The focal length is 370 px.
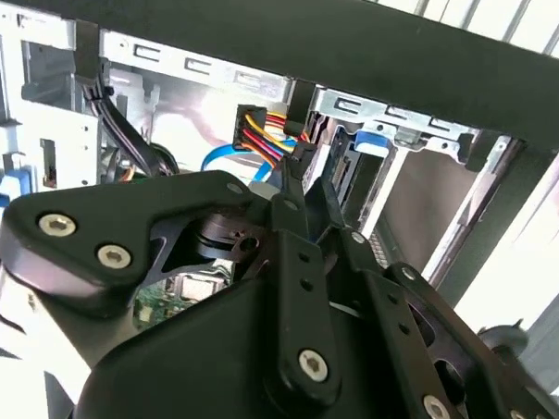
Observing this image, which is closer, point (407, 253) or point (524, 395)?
point (524, 395)

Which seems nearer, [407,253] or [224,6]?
[224,6]

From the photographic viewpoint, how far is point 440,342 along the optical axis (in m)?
0.106

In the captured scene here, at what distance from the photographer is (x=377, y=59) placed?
0.153 metres

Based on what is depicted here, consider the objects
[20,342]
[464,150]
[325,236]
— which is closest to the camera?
[20,342]

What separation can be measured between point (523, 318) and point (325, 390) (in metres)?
0.518

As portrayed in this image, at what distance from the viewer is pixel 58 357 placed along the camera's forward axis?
6.8 cm

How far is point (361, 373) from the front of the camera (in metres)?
0.079

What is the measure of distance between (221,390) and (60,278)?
36mm

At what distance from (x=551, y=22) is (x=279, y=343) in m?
0.369

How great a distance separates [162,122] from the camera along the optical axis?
34.2 cm

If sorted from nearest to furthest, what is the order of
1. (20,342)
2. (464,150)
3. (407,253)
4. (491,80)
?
(20,342) → (491,80) → (464,150) → (407,253)

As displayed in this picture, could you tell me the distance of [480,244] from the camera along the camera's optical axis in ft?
0.651

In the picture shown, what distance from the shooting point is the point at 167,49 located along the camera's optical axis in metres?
0.154

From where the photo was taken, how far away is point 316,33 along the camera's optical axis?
14.8 cm

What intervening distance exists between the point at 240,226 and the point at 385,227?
0.826 feet

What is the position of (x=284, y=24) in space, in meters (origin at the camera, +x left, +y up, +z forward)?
(-0.002, 0.074, 0.147)

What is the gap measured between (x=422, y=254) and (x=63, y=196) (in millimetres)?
246

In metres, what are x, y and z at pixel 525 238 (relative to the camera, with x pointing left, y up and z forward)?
(-0.274, -0.032, 0.408)

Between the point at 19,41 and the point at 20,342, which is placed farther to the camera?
the point at 19,41

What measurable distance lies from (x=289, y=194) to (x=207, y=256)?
0.040 metres

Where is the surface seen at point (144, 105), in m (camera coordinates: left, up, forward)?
(0.101, 0.078, 0.273)

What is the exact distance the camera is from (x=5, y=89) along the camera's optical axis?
0.171m
